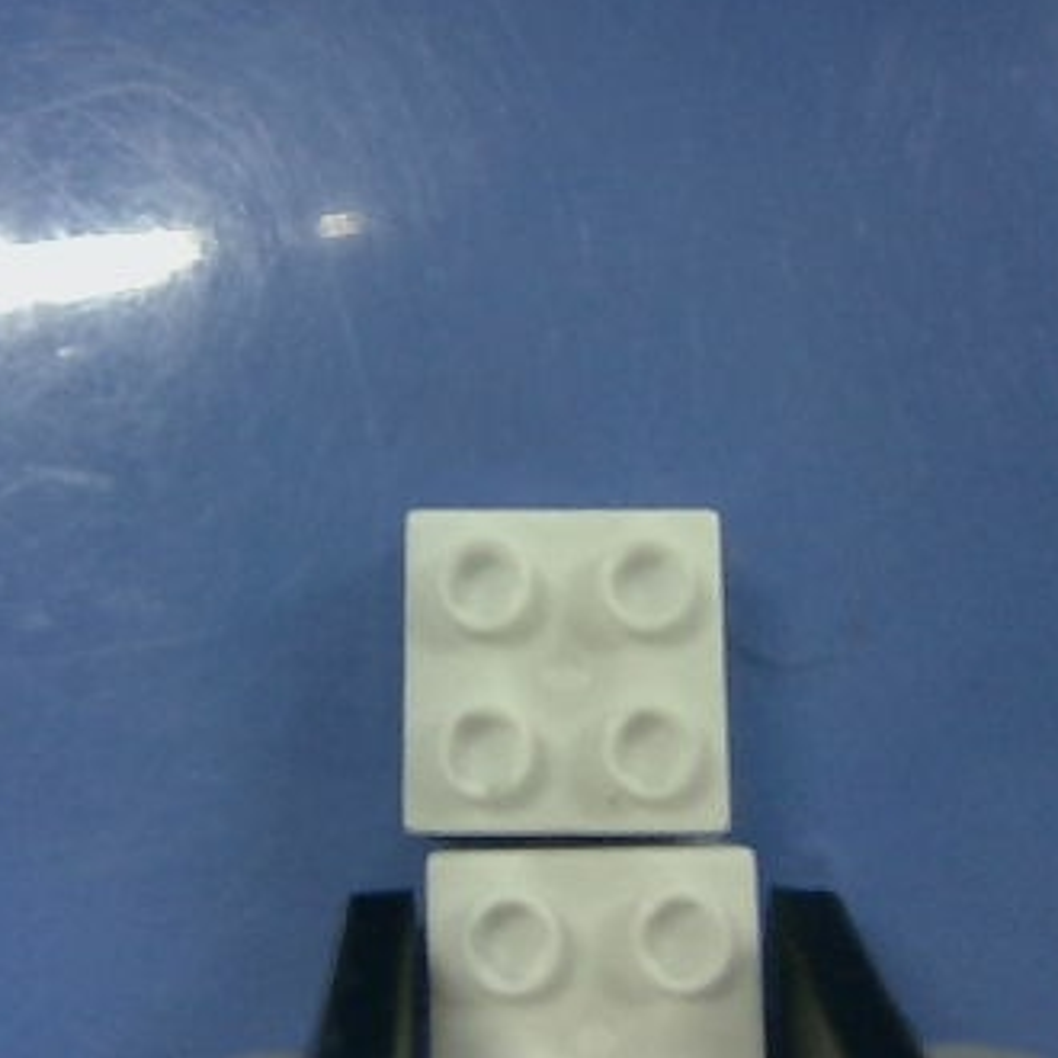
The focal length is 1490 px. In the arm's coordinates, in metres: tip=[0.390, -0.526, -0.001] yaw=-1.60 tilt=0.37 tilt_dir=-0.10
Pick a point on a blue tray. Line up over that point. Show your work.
Blue tray: pixel (113, 139)
Spot straight below the gripper: (590, 982)
Gap right in the picture ≈ -0.055 m
Gap up in the picture ≈ 0.097 m
Picture right, in the arm's axes = (cos(yaw), sin(yaw)) = (cos(-1.60), sin(-1.60)) = (-0.029, -1.000)
Picture up, in the arm's axes = (-sin(yaw), cos(yaw)) = (1.000, -0.029)
Move = gap right × picture right + gap up × picture up = -0.055 × (-0.029, -1.000) + 0.097 × (1.000, -0.029) = (0.099, 0.052) m
Goal = tip + move = (0.390, -0.526) + (0.099, 0.052) = (0.489, -0.474) m
Distance to move = √(0.099² + 0.052²) = 0.112 m
Lined up already (within 0.02 m)? 0.112 ≥ 0.02, so no
